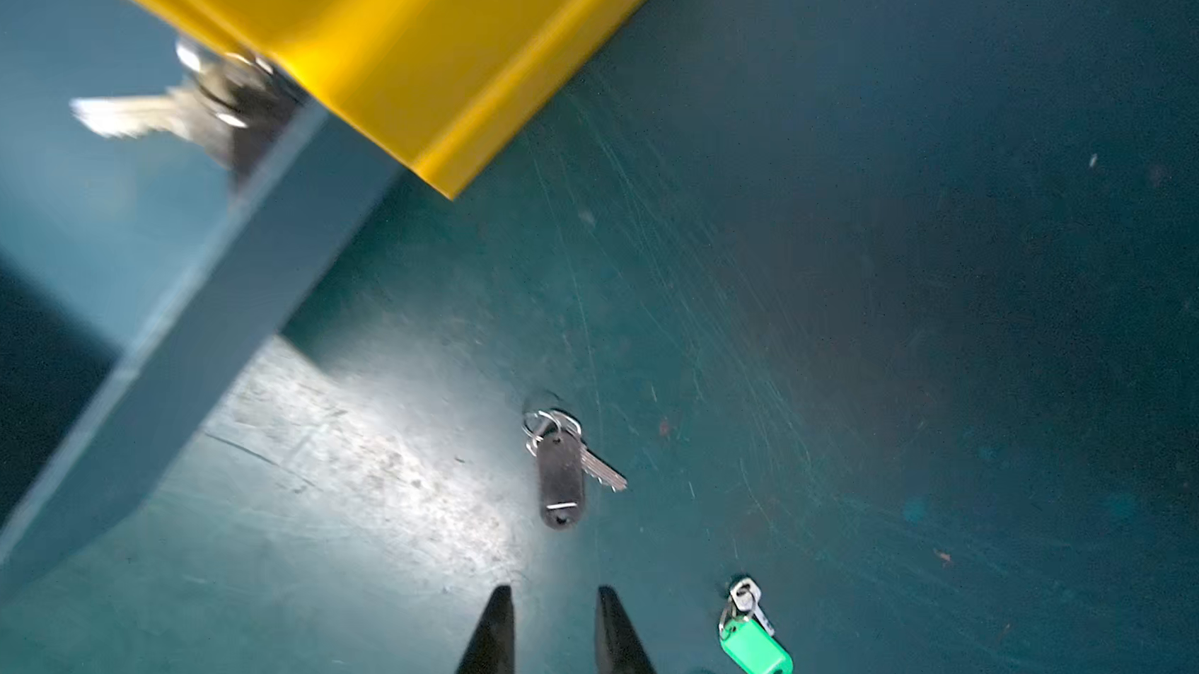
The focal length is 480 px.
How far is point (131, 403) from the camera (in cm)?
9.6
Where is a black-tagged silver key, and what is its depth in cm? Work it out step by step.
Location: (560, 446)
Edge pixels: (557, 426), (564, 528)
Size in pixels = sqrt((564 - 557)**2 + (528 - 426)**2) = 102 px
Actual size ~ 4.9 cm
Depth = focal length * actual size / size in pixels = 480 * 4.9 / 102 = 23.1 cm
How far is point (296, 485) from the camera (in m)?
0.226
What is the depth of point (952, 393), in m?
0.242
